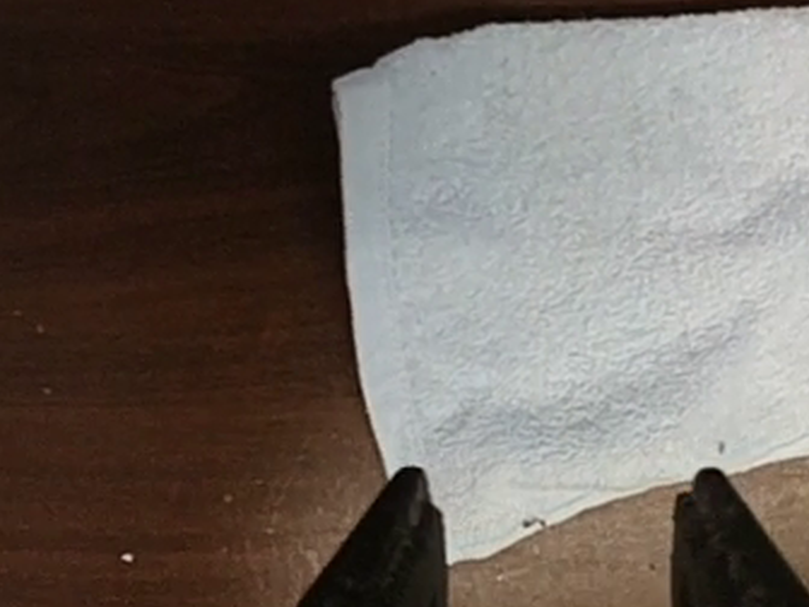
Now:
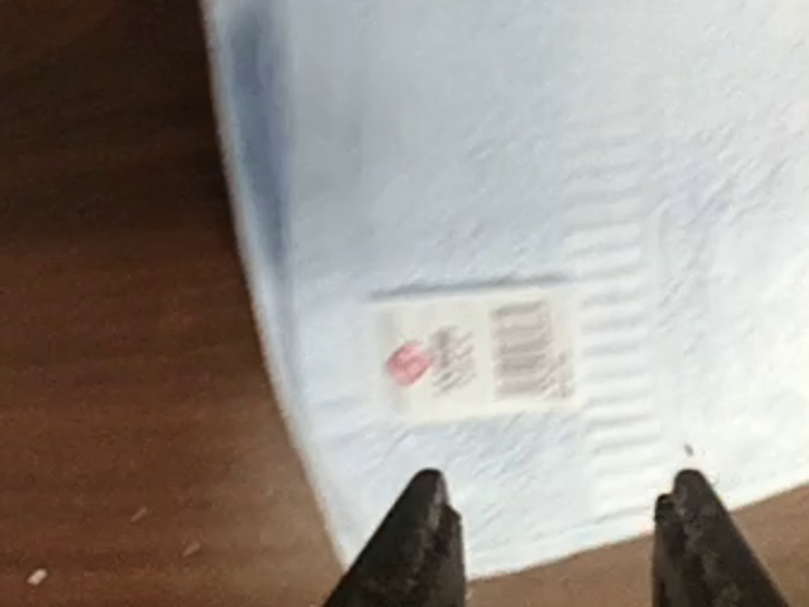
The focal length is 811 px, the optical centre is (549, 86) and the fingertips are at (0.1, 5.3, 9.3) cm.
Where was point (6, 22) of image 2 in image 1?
[148, 94]
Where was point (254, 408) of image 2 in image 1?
[335, 409]
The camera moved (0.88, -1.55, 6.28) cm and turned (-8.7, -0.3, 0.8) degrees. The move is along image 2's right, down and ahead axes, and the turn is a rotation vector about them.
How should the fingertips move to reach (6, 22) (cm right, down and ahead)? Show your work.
Same point in image 1: (148, 94)
Lens distortion: too large to triangulate
Estimated depth ≈ 17.1 cm
Right of the camera ≈ -13.6 cm
Down from the camera ≈ -1.6 cm
Offset = (right, down, depth) − fingertips = (-13.6, -1.6, 17.1) − (0.1, 5.3, 9.3) = (-13.7, -6.9, 7.8) cm
Between the fingers? no
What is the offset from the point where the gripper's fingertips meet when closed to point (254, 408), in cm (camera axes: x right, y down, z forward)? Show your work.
Same point in image 1: (335, 409)
Lens distortion: large, but it mostly cancels out here
Corrected for the turn = (335, 409) rotated by (8.7, 0.3, -0.8) degrees = (353, 276)
Shift in y = 276 − 408 = -132 px
Pixels from centre = 276 − 86 = 190 px
Depth = (focal length × move down − pixels from centre × move ahead) ÷ shift = (811 × (-1.55) − 190 × 6.28) ÷ (-132) = (-1257.05 − 1193.2) ÷ (-132) = -2450.25 ÷ (-132) = 18.6 cm
Right of the camera ≈ -7.5 cm
Down from the camera ≈ 8.2 cm
Offset = (right, down, depth) − fingertips = (-7.5, 8.2, 18.6) − (0.1, 5.3, 9.3) = (-7.6, 2.9, 9.3) cm
Between the fingers? no
